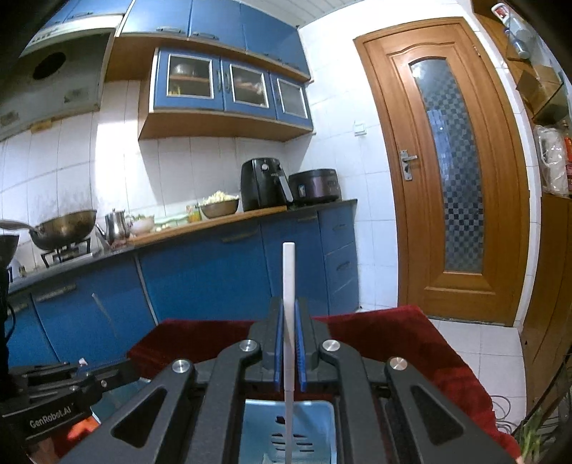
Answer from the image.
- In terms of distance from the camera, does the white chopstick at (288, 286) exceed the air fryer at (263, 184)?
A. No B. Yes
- A
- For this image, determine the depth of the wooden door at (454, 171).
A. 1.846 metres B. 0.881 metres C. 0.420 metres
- B
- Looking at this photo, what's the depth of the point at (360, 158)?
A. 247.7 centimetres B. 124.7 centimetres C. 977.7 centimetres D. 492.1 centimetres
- B
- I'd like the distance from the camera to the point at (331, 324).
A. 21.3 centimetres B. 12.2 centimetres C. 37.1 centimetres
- C
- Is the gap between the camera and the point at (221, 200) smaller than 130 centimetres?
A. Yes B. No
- A
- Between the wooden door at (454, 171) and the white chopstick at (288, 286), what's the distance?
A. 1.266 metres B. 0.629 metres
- A
